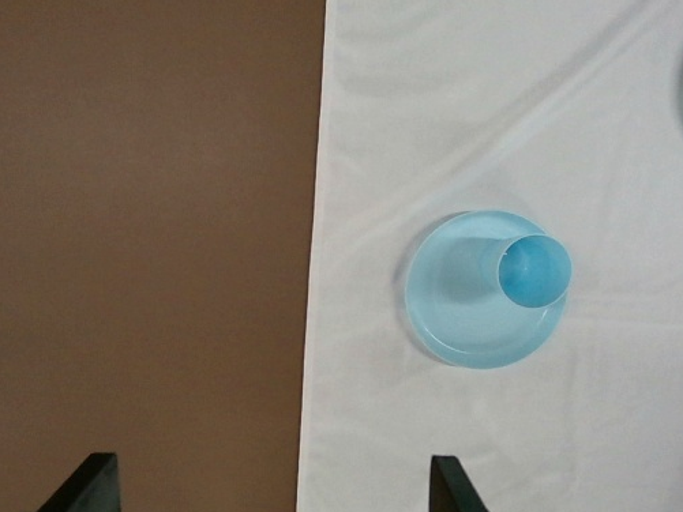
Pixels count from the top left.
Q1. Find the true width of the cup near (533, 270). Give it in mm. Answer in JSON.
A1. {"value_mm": 103}

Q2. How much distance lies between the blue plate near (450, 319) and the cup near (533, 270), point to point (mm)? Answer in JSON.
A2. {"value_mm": 109}

